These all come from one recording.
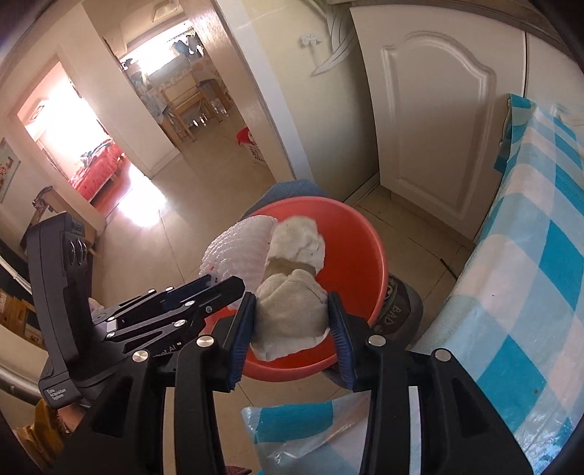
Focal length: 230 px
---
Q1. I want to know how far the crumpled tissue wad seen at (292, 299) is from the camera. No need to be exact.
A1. About 11 cm.

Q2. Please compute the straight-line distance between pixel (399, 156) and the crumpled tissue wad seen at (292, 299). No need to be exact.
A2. Roughly 65 cm in a straight line.

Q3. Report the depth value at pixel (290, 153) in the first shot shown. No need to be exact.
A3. It's roughly 54 cm from the lens.

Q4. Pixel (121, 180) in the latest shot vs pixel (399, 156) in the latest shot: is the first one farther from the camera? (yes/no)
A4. yes

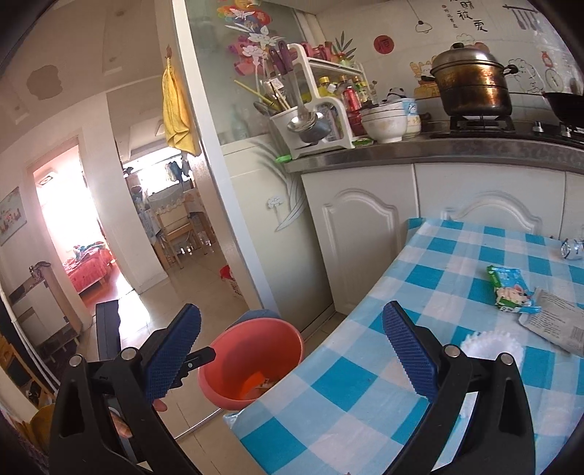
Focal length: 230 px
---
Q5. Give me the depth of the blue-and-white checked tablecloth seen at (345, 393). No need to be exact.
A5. 20 cm.

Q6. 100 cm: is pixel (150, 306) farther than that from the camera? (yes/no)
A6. yes

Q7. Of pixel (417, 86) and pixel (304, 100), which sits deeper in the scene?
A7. The more distant is pixel (417, 86).

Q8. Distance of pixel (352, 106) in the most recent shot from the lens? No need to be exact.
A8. 63 cm.

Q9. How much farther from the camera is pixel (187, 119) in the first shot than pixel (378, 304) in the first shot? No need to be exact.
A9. Close to 182 cm.

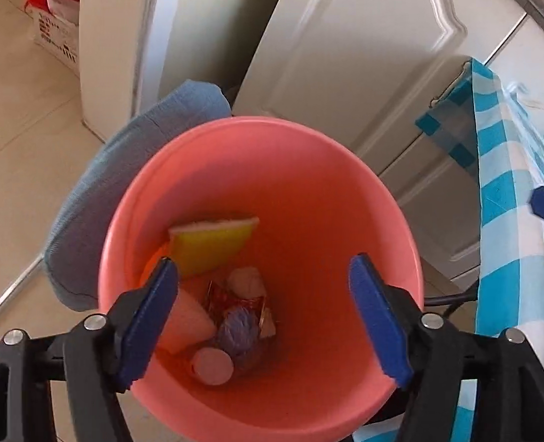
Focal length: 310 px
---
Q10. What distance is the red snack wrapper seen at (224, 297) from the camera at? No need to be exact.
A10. Somewhere near 36 cm.

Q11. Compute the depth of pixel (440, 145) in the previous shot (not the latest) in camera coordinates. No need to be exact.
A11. The depth is 38 cm.

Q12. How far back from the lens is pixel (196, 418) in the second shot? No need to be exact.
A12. Estimated at 67 cm.

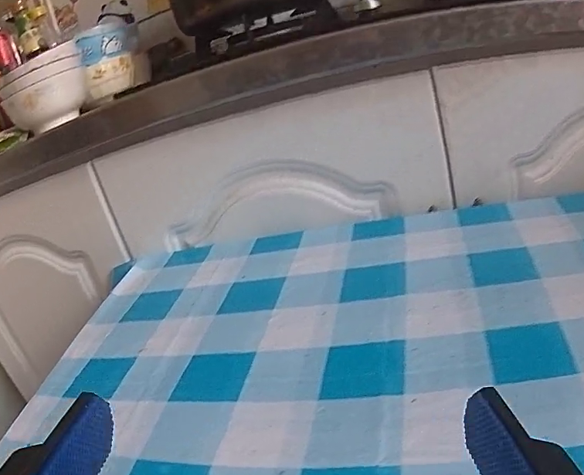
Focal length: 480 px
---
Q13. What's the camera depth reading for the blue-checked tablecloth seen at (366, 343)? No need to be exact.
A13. The depth is 33 cm.

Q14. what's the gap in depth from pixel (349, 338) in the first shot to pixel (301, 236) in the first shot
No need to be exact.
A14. Pixel (301, 236) in the first shot sits 6 cm further back.

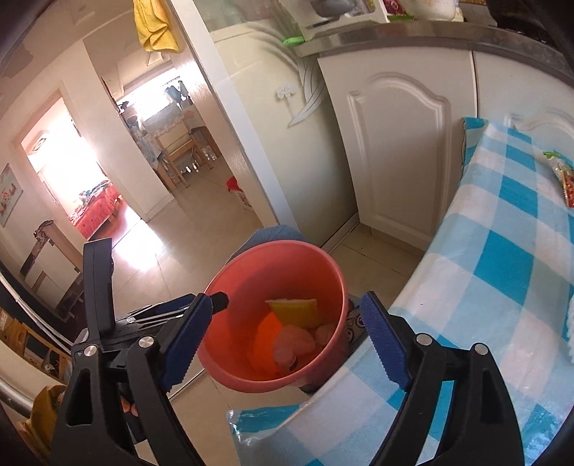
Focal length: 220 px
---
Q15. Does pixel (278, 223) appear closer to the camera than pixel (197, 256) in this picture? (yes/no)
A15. yes

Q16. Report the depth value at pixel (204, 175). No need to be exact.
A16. It's 227 cm away.

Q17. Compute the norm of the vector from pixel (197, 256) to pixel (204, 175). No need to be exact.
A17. ~132 cm

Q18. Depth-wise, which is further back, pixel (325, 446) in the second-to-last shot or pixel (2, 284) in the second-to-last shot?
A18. Pixel (2, 284) in the second-to-last shot, I'd say.

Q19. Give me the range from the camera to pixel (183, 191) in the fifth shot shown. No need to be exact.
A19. About 221 cm from the camera.

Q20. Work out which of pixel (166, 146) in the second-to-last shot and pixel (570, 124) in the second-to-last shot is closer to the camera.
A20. Pixel (570, 124) in the second-to-last shot is closer to the camera.

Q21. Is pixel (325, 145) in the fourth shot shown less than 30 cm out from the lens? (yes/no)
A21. no

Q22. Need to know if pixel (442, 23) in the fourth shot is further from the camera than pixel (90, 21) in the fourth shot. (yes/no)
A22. no

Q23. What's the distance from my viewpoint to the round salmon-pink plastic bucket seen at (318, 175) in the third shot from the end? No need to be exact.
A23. The camera is 25 cm from the round salmon-pink plastic bucket seen at (318, 175) in the third shot from the end.

